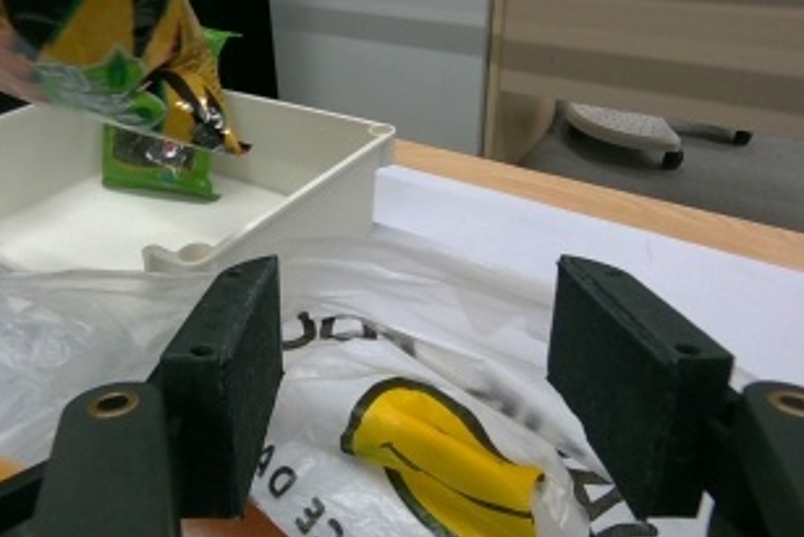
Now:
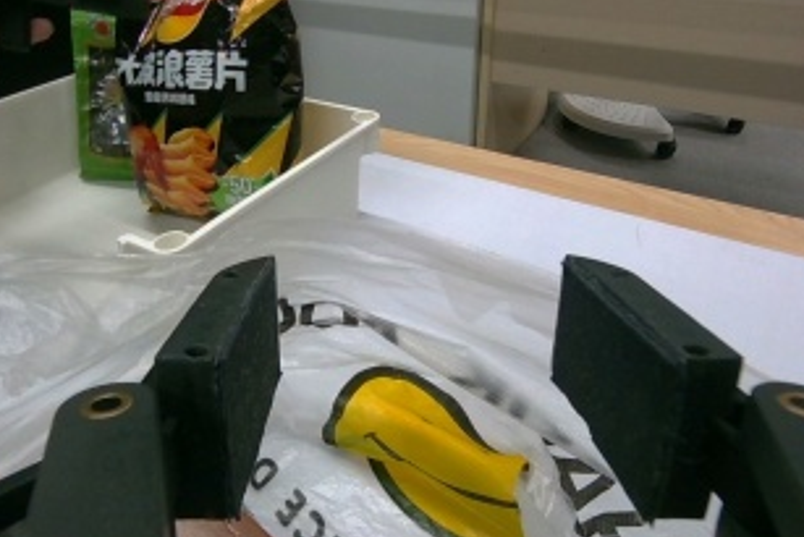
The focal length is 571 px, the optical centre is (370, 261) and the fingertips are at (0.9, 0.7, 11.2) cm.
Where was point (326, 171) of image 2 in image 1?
[343, 185]
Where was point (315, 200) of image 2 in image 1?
[333, 214]
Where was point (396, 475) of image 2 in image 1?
[412, 484]
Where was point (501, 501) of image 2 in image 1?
[517, 512]
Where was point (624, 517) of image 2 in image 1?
[637, 528]
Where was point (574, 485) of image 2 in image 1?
[588, 496]
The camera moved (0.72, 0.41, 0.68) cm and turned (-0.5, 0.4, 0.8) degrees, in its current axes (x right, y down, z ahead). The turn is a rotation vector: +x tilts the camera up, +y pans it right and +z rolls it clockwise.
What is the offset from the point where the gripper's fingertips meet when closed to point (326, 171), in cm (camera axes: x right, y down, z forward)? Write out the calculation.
Same point in image 1: (343, 185)
Lens distortion: small
Without the rotation = (343, 185) rotated by (0.5, -0.4, -0.8) degrees = (338, 180)
Shift in x = 338 - 326 = 12 px
Pixels from centre = 338 - 370 = -32 px
Depth = (focal length * move right - pixels from centre * move ahead) / shift = (571 * 0.72 - (-32) * 0.68) / 12 = (411.12 - (-21.76)) / 12 = 432.88 / 12 = 36.1 cm
Right of the camera = (x - centre x) * depth / focal length = (326 - 370) * 36.1 / 571 = -2.8 cm
Down from the camera = (y - centre y) * depth / focal length = (171 - 261) * 36.1 / 571 = -5.7 cm
From the fingertips = (right, down, depth) - fingertips = (-2.8, -5.7, 36.1) - (0.9, 0.7, 11.2) = (-3.7, -6.4, 24.9) cm
Between the fingers? no
